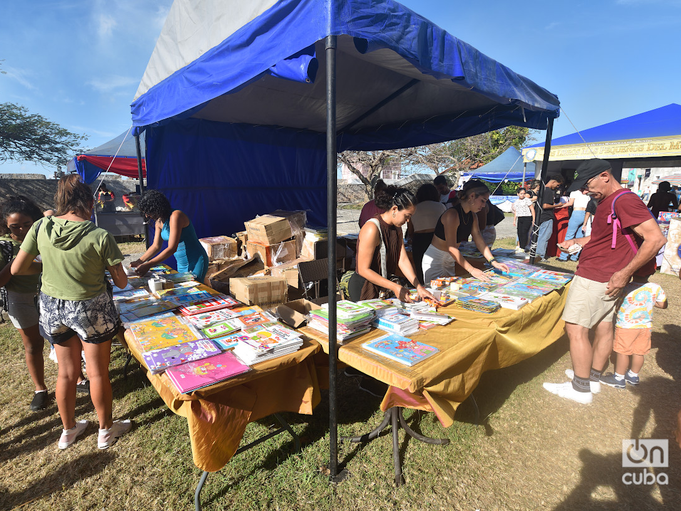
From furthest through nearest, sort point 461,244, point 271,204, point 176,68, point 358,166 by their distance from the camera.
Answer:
point 358,166 → point 271,204 → point 461,244 → point 176,68

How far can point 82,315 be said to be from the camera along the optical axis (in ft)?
6.63

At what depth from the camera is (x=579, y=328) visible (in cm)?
272

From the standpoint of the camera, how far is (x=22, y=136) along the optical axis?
1590 centimetres

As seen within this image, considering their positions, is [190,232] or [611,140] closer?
[190,232]

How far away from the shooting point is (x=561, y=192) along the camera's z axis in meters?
7.84

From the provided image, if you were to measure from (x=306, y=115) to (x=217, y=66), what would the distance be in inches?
125

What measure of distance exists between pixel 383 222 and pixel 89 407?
2.81 m

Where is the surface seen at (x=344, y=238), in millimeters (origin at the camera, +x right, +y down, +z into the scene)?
(61, -294, 5787)

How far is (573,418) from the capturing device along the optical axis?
2590 millimetres

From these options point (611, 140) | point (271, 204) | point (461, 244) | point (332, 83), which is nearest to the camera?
point (332, 83)

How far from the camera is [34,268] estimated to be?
2373 mm

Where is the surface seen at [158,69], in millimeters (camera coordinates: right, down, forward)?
(-1936, -1973, 3484)

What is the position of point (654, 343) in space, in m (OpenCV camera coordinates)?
(3.58, 1.00, 3.86)

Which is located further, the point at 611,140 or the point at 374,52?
the point at 611,140

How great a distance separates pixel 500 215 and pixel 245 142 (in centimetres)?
479

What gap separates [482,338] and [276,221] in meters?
3.75

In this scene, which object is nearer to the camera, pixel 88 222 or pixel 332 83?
pixel 332 83

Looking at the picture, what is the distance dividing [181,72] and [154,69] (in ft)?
3.14

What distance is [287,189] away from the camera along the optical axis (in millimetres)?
6622

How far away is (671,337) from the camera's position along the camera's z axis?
3.99 m

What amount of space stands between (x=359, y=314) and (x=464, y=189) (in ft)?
7.33

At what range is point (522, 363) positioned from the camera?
136 inches
